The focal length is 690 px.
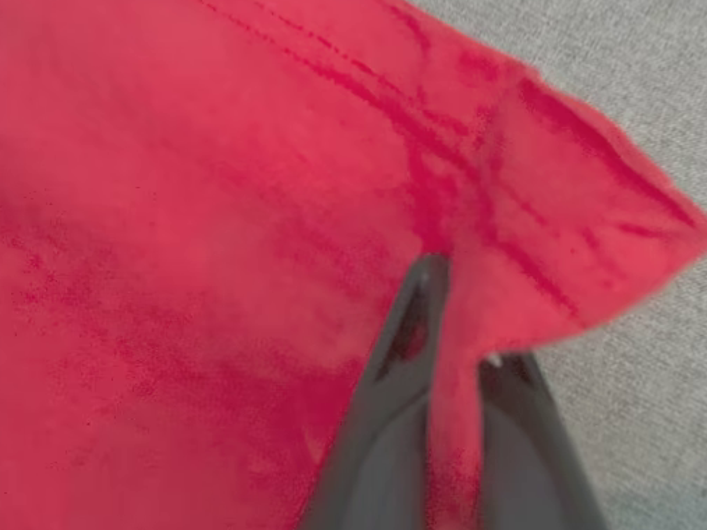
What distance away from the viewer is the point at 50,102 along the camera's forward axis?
149mm

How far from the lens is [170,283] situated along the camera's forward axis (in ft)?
0.48

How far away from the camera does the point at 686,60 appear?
0.540 ft

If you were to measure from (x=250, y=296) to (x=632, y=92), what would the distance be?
0.342 ft

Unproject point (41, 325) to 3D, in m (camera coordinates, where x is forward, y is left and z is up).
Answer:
(0.148, 0.063, -0.012)

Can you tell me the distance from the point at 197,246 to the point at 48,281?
31mm

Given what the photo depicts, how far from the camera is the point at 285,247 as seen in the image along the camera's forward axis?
14.6 cm

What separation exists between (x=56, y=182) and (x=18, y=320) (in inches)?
1.15

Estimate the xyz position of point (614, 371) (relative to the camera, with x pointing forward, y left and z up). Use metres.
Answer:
(0.154, -0.060, -0.025)

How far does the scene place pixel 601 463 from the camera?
0.15 meters

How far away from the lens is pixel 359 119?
14.7cm

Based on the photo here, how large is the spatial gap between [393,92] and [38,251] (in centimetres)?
8.1

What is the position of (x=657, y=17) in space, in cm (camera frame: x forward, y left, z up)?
(16.7, -7.9, 6.4)

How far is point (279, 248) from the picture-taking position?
0.479 ft

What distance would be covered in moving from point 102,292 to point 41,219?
0.02 m

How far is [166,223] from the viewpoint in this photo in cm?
14.8

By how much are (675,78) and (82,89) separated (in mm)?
140

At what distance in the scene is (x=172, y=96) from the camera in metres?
0.15
